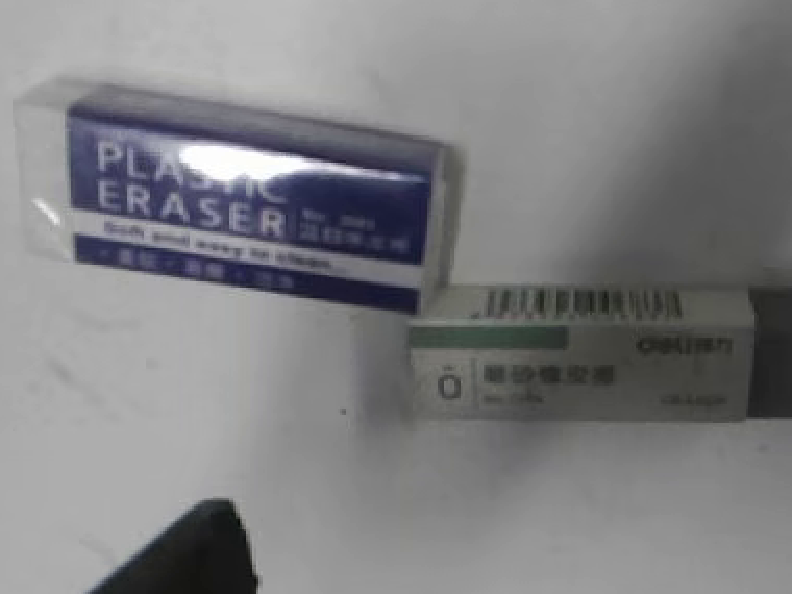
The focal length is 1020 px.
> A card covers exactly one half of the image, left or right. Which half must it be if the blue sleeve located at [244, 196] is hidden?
Left
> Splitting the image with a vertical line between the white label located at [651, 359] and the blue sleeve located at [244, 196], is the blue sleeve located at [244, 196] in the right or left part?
Left
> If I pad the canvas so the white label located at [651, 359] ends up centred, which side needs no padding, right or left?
Left
